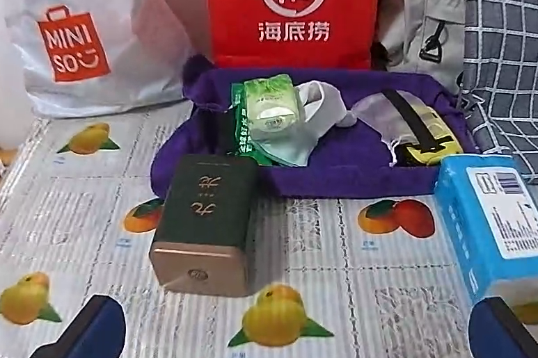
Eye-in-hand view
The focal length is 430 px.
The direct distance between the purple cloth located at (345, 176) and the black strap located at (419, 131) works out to 0.115 m.
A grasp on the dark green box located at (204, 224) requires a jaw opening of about 0.076 m.
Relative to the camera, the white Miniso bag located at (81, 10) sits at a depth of 0.417 m.
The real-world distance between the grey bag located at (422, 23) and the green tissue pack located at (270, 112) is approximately 0.286 m.
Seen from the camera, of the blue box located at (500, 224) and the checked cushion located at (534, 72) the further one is the checked cushion.
